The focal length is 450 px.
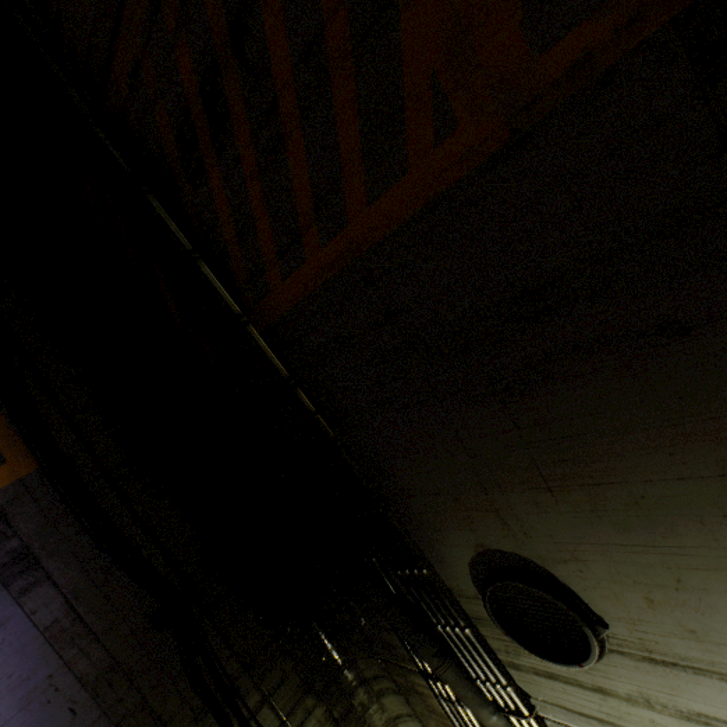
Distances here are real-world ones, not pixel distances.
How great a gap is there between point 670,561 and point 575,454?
712 millimetres

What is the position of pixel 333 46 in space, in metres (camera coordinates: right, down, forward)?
(-0.14, -1.46, 2.18)

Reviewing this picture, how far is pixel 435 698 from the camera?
467cm

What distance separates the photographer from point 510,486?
8.75ft

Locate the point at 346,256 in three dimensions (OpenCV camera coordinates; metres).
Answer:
(-0.10, -0.62, 2.69)

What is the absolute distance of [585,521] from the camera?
244 centimetres

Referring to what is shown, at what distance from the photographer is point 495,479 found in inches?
107

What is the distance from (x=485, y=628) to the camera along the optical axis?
3491 mm

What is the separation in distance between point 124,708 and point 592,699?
158 inches

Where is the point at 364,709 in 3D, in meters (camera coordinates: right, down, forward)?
(0.01, 4.32, 5.26)

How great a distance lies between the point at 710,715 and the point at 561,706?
1.16 m

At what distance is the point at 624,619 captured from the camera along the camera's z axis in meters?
2.56

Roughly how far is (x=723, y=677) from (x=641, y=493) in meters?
1.22

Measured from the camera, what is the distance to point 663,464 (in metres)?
2.04

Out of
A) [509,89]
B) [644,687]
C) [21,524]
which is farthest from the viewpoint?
[21,524]

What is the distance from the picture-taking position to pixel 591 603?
2671 mm

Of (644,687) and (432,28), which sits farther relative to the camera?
(644,687)

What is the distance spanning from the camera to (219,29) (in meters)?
2.55

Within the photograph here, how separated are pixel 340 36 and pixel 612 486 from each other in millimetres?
2520

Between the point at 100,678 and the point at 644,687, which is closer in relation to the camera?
the point at 644,687

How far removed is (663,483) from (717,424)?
15.9 inches

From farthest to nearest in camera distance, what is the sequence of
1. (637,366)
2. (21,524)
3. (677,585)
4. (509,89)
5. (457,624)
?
(21,524), (457,624), (677,585), (637,366), (509,89)

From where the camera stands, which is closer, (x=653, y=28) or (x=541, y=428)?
(x=653, y=28)
